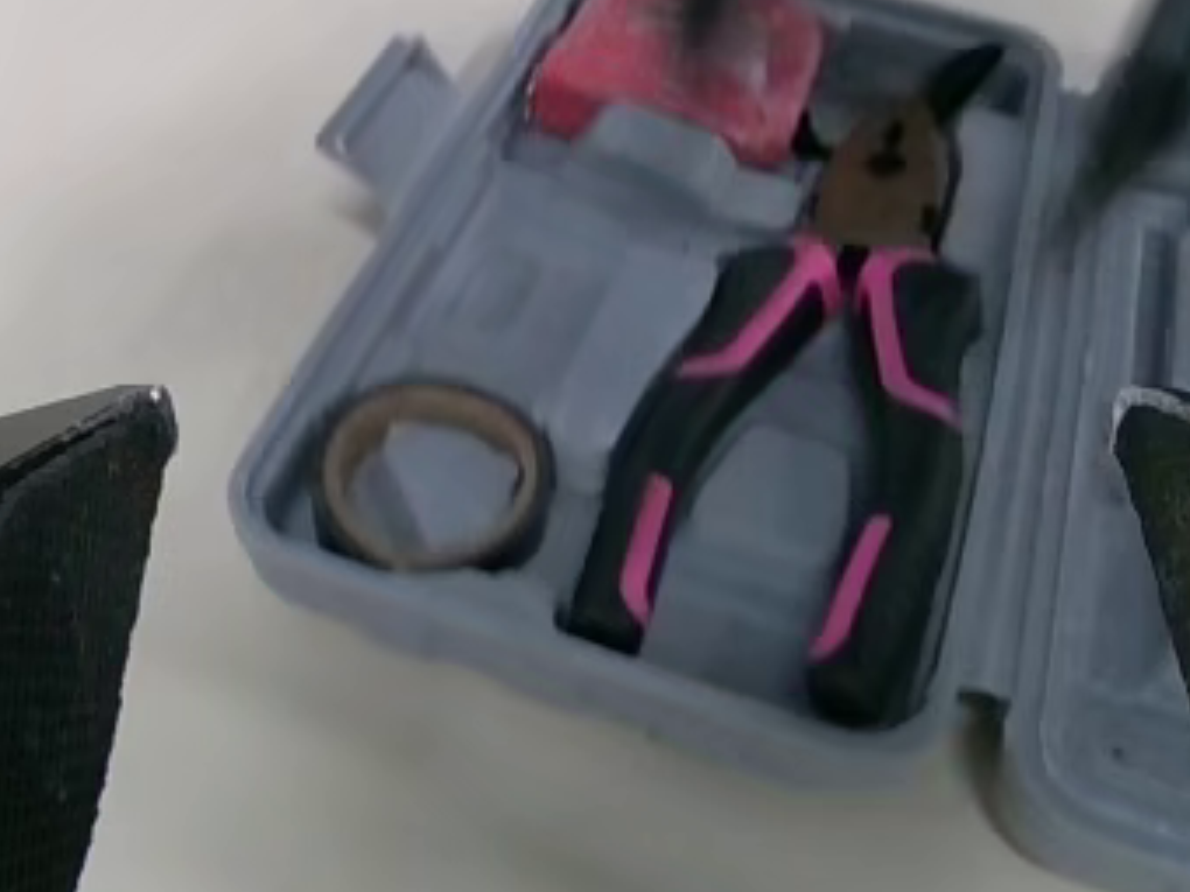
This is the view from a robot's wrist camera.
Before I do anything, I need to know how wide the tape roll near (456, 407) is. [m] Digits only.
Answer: 0.042
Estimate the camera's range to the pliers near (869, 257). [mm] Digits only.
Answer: 278
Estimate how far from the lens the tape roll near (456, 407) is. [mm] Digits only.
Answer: 254
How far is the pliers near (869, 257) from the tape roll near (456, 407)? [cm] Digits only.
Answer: 9.0
